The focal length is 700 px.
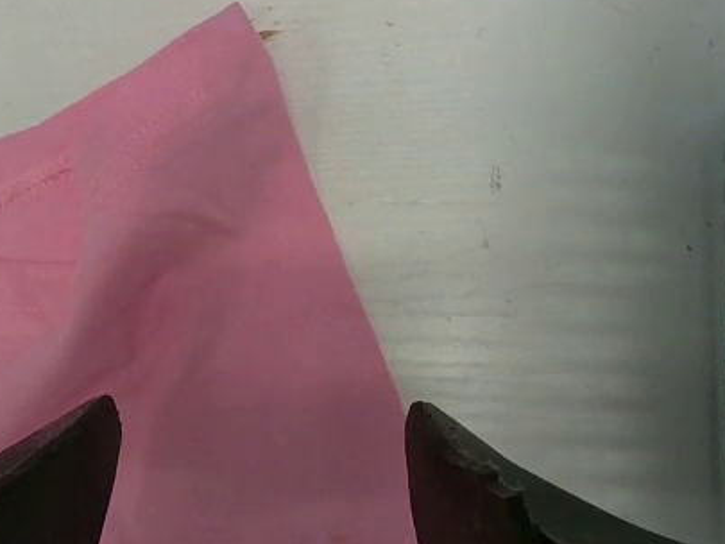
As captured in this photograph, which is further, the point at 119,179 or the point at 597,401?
the point at 597,401

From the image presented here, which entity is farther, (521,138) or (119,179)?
(521,138)

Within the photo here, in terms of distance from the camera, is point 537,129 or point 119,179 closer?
point 119,179

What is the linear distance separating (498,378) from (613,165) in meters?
0.070

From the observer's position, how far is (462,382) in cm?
20.4

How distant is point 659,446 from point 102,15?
0.210 m

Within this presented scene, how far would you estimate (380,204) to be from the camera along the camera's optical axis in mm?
211

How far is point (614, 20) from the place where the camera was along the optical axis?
221 mm

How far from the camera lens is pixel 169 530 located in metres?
0.194

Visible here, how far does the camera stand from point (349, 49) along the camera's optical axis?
218 millimetres

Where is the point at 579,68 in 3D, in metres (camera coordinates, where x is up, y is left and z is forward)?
(0.059, -0.063, 0.219)

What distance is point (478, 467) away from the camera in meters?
0.106

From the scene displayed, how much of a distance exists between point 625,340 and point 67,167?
17.3cm

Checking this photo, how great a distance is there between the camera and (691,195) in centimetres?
21.4

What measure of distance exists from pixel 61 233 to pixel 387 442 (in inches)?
4.58

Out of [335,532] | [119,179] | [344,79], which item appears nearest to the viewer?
[119,179]

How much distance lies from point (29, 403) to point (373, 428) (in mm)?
99

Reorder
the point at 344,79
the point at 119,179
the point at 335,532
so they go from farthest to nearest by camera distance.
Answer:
the point at 344,79 → the point at 335,532 → the point at 119,179

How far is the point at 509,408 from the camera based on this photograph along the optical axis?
8.00 inches

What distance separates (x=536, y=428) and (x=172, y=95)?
0.135 m

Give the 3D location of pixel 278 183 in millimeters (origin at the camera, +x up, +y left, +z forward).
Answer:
(26, 25, 211)

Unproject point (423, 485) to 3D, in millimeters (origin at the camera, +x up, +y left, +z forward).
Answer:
(-42, -12, 136)

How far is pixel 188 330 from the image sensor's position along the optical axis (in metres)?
0.204
